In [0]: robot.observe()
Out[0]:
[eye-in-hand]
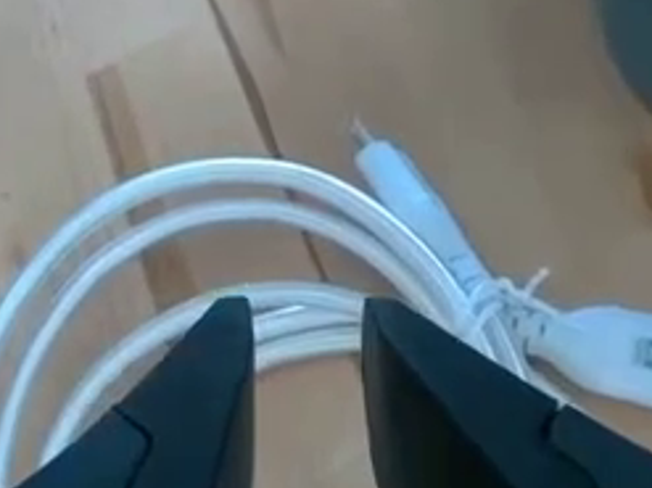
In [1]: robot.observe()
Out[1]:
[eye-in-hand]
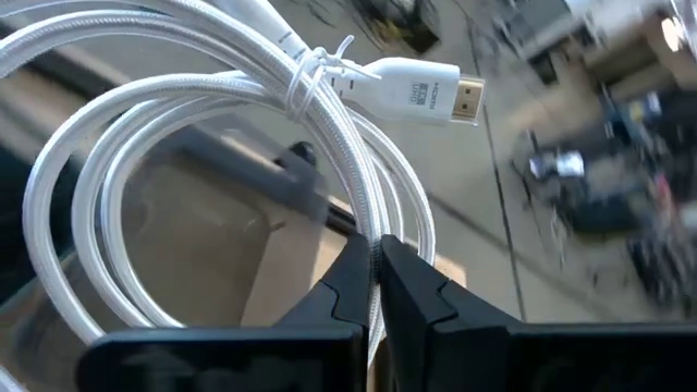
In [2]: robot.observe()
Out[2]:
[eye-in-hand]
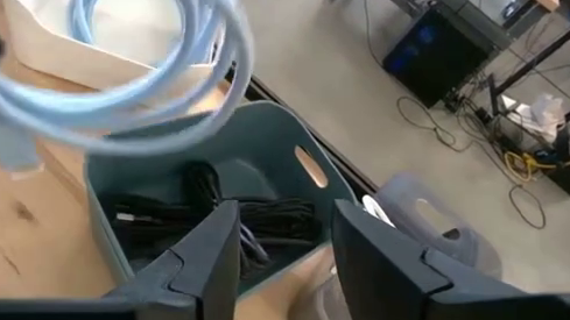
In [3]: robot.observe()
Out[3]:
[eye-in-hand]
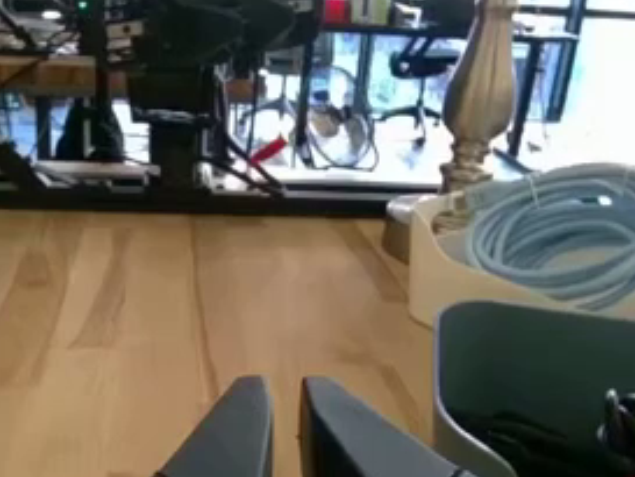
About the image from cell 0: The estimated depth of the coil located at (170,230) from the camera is 23cm.
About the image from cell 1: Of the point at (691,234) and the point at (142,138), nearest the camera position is the point at (142,138).
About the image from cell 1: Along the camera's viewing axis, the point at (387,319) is 10cm out.
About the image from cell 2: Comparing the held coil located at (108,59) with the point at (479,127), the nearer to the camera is the held coil located at (108,59).
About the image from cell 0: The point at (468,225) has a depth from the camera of 22cm.
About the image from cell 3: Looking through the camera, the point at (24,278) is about 56cm away.
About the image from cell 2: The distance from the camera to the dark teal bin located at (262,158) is 41cm.
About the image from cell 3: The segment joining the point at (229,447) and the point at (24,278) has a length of 52cm.
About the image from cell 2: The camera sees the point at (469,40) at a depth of 235cm.
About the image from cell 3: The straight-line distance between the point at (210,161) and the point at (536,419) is 45cm.
